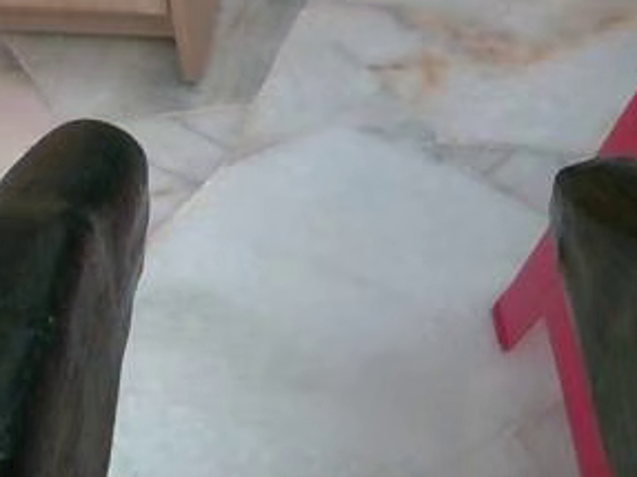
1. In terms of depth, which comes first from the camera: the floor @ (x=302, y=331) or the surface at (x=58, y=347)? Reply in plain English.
The surface at (x=58, y=347), it seems.
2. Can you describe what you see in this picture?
I see a pale marble-like floor with some brownish veining, two dark gripper fingers at the left and right edges, part of a pinkish-red object with leg-like bars on the right, and the corner of a light wooden piece of furniture at the top left.
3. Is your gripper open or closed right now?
It is open.
